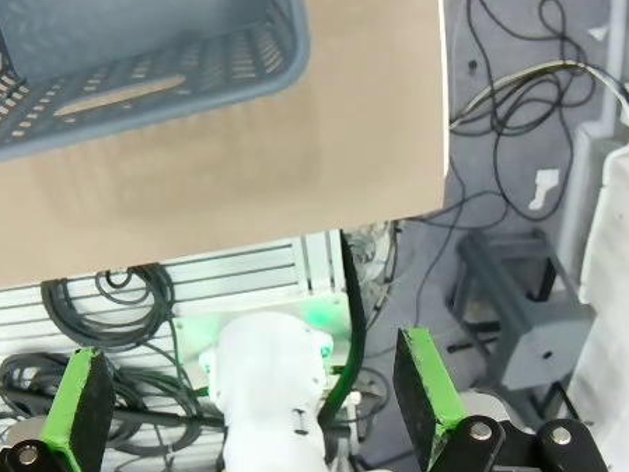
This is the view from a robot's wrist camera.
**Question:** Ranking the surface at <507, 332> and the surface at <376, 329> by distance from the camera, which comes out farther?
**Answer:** The surface at <376, 329>.

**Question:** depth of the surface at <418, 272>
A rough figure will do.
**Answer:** I'd estimate 1.7m.

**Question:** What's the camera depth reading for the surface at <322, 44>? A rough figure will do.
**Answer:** Approximately 0.4m.

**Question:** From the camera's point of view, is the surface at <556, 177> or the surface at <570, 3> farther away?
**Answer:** The surface at <556, 177> is deeper.

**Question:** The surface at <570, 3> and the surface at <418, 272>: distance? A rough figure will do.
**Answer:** That's roughly 1.0m.

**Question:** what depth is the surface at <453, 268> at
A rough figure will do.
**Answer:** Its depth is about 1.7m.

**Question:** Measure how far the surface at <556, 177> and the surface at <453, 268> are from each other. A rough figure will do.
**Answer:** They're about 0.5m apart.

